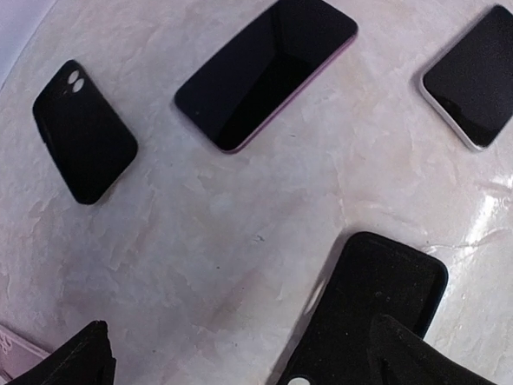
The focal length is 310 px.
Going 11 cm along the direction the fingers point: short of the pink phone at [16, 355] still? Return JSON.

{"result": false}

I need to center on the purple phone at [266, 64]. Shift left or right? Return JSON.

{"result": "right"}

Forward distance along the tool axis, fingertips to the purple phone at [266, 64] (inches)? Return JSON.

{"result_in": 6.7}

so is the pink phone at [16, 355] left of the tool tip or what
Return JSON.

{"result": true}

